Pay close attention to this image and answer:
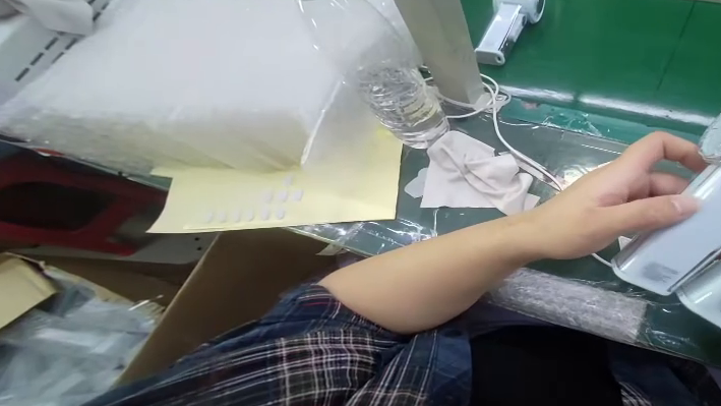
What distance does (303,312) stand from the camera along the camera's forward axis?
0.27 m

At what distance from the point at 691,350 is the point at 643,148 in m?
0.24

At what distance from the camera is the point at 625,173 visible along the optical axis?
134 millimetres

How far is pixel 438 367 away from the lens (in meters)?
0.21

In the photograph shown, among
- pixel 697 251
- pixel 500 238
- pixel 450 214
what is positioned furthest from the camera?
pixel 450 214

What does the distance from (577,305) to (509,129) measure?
26.2cm

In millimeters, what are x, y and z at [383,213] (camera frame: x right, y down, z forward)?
(24, 15, 370)

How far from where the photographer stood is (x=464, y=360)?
8.07 inches

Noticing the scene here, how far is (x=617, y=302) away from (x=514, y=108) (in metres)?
0.30

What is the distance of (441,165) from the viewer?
13.85 inches

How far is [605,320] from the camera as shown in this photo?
8.46 inches

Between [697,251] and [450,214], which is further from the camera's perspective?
[450,214]

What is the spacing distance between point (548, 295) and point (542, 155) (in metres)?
0.19

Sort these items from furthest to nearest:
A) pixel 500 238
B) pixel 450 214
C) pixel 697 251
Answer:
pixel 450 214 → pixel 500 238 → pixel 697 251

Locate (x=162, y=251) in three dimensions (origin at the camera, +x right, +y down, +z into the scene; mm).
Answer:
(-702, 255, 1733)

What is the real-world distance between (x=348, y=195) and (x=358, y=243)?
0.241ft

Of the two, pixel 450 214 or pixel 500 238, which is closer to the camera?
pixel 500 238

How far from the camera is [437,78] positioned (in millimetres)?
344

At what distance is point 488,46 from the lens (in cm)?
38.0

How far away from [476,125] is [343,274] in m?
0.25

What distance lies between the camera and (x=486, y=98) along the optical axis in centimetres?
36.7

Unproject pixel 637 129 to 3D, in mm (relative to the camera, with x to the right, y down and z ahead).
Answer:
(288, -114, 267)
